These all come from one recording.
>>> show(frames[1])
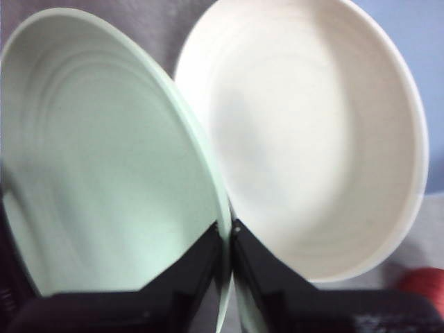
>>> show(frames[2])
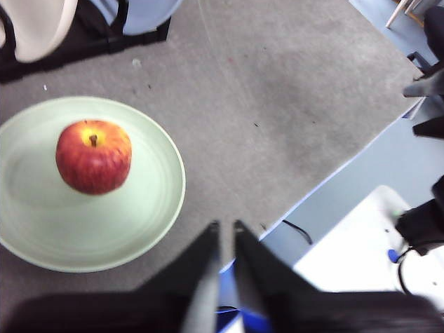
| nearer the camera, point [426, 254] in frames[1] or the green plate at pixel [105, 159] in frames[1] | green plate at pixel [105, 159] in frames[1] |
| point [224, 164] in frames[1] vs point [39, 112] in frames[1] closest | point [39, 112] in frames[1] |
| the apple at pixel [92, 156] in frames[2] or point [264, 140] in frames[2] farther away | point [264, 140] in frames[2] |
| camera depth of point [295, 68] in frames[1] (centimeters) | 22.4 |
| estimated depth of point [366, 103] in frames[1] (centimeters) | 22.2 |
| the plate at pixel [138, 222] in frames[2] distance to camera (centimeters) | 34.5 |
